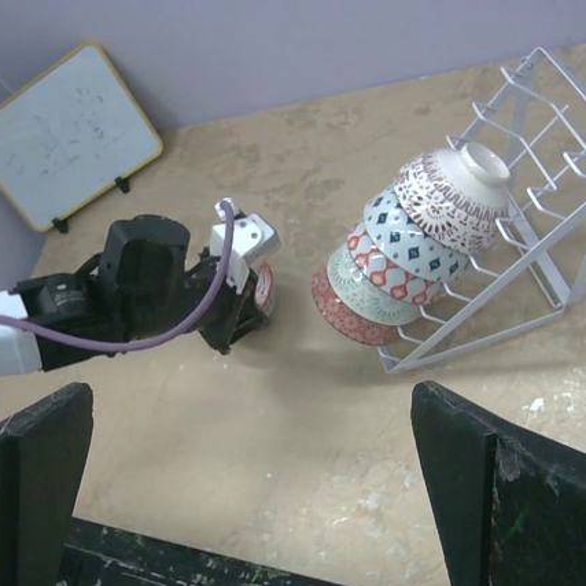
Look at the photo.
Question: Check the distance from my fingertips to the red-patterned bowl seen at (357, 328). (in cm) Answer in JSON.
Answer: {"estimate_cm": 42.5}

